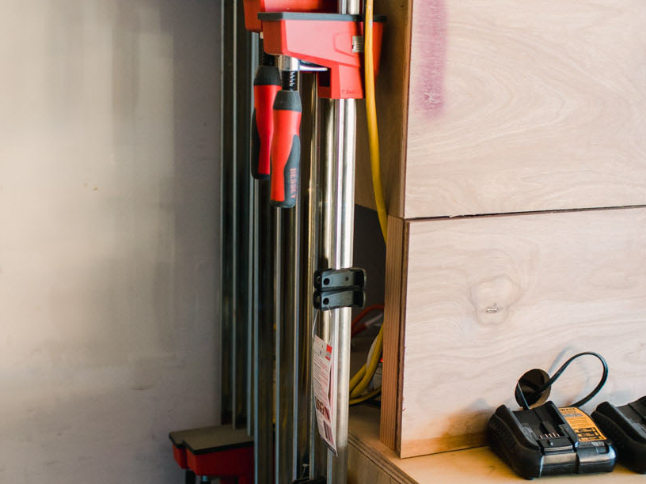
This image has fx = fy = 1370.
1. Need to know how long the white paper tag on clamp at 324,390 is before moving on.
Roughly 0.20 m at its longest.
